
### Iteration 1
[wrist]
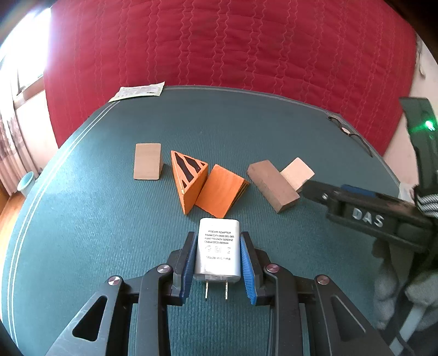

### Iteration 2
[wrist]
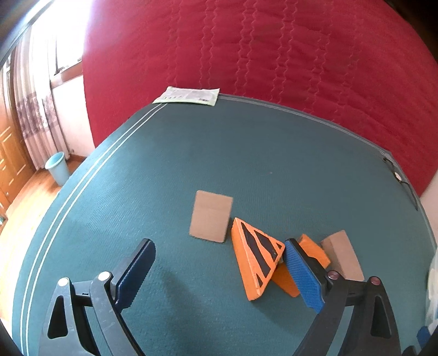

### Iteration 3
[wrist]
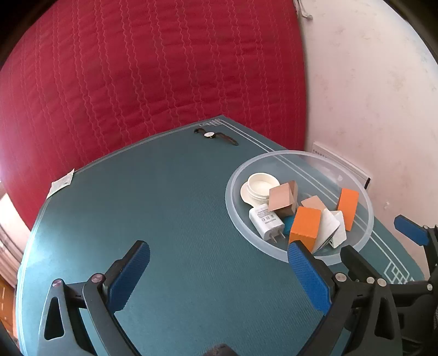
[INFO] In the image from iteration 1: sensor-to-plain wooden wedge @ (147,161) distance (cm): 16.4
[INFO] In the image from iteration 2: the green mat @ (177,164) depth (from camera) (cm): 20.1
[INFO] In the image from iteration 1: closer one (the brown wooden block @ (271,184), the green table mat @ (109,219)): green table mat
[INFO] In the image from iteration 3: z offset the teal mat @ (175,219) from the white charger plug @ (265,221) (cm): 5.4
